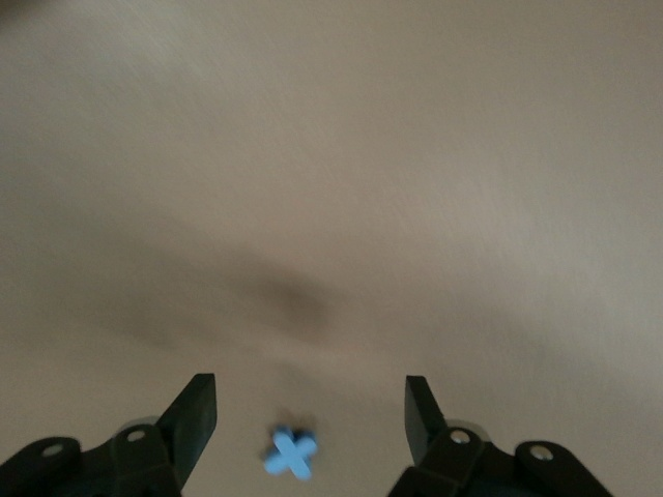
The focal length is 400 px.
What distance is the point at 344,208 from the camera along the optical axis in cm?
18.9

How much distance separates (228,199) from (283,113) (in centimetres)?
4.6

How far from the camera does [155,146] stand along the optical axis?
6.94 inches

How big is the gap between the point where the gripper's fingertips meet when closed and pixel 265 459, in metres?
0.07

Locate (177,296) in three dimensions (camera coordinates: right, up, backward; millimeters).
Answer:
(-75, -21, -191)

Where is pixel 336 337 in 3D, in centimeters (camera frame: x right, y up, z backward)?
(0.1, -4.2, -20.2)

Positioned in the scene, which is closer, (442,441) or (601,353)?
(442,441)

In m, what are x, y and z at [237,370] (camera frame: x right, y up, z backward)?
(-0.049, -0.059, -0.202)

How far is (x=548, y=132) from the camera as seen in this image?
18.8 cm

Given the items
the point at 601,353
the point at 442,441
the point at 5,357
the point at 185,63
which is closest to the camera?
the point at 442,441

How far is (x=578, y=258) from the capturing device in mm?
203

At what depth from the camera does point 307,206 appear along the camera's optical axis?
18.7cm

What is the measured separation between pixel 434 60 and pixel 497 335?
0.14m

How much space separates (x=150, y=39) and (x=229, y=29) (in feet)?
0.11

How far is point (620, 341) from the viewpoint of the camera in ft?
0.71

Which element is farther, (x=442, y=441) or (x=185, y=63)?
(x=185, y=63)

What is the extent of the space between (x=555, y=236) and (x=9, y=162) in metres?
0.26

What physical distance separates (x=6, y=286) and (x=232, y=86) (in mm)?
139

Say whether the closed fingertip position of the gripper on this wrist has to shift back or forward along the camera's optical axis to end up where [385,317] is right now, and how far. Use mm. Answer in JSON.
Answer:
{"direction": "forward", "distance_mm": 38}

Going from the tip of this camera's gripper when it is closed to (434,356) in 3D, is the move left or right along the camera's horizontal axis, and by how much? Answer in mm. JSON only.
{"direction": "right", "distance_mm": 62}

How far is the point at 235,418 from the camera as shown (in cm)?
20.7

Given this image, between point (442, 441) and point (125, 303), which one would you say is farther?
point (125, 303)

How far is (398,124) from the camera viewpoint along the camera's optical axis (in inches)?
7.17

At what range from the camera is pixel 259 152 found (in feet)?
0.59

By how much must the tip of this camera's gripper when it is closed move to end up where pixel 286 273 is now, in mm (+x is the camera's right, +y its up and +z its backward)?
(-13, 52, -29)

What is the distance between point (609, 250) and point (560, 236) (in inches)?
1.11

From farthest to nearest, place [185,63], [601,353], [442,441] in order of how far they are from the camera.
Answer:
[601,353]
[185,63]
[442,441]
